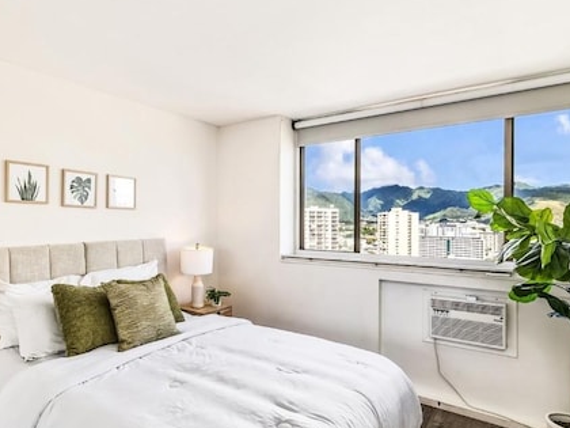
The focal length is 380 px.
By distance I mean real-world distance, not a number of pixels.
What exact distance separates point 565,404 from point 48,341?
3.32 metres

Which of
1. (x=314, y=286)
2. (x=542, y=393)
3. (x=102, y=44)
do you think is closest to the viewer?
(x=102, y=44)

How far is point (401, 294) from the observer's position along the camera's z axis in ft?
10.7

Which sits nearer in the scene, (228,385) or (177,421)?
(177,421)

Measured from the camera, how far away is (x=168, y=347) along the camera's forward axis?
2242mm

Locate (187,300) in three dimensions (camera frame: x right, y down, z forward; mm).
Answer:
(-998, 886, 3744)

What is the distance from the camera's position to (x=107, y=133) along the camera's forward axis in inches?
119

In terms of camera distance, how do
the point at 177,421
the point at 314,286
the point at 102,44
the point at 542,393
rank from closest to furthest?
1. the point at 177,421
2. the point at 102,44
3. the point at 542,393
4. the point at 314,286

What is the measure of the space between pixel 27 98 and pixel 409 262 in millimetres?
3220

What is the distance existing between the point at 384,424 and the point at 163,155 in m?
2.82

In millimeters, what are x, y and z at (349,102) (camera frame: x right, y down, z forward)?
(541, -971, 3471)

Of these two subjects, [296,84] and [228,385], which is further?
[296,84]

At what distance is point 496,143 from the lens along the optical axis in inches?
127

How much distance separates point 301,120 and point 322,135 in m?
0.27

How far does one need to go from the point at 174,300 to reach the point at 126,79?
67.3 inches

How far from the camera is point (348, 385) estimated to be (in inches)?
74.4

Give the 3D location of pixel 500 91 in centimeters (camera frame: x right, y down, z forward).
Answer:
(154, -89, 304)

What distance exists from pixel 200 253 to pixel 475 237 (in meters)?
2.30

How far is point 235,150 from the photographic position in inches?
161

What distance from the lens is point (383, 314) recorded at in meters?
3.32

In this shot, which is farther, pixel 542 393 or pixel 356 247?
pixel 356 247

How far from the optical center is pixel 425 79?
2.96 meters

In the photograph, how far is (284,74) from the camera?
2.76m
